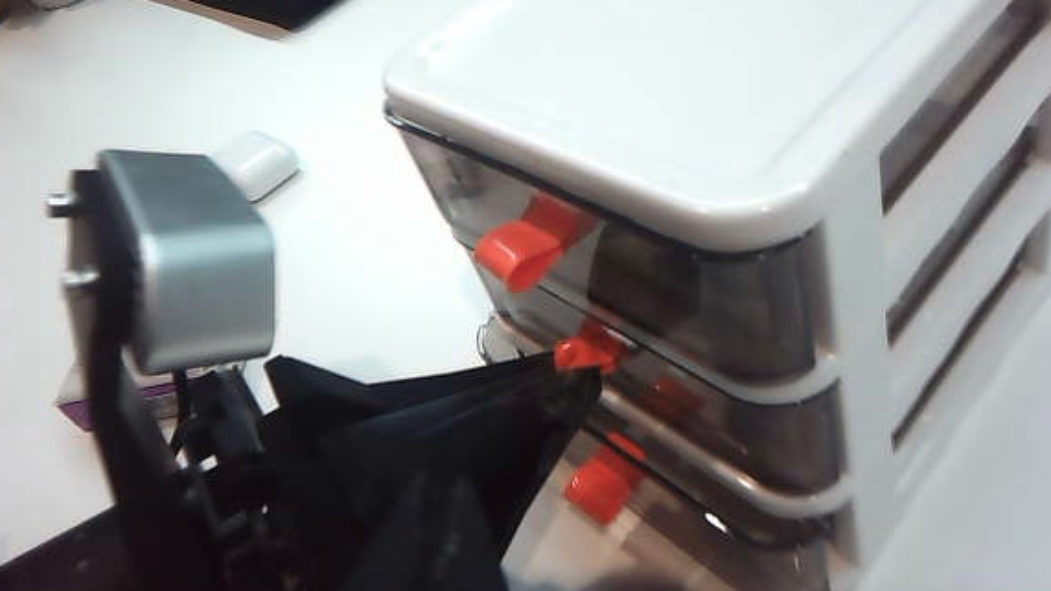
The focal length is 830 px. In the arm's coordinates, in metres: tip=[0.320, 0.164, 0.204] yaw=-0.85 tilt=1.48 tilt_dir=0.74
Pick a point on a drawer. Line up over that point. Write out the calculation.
Drawer: pixel (788, 115)
Spot straight below the gripper: below the picture
Offset right in the picture: about 0.059 m
Offset up in the picture: about 0.092 m
Picture right, in the arm's axes = (cos(yaw), sin(yaw)) = (cos(-0.85), sin(-0.85)) = (0.660, -0.751)
Picture up, in the arm's axes = (-sin(yaw), cos(yaw)) = (0.751, 0.660)
Move = offset right * picture right + offset up * picture up = 0.059 * (0.660, -0.751) + 0.092 * (0.751, 0.660) = (0.108, 0.016) m
Goal = tip + move = (0.320, 0.164) + (0.108, 0.016) = (0.428, 0.180) m
Length of the move = sqrt(0.108^2 + 0.016^2) = 0.109 m
Lined up before moving (within 0.02 m)? 0.109 >= 0.02, so no
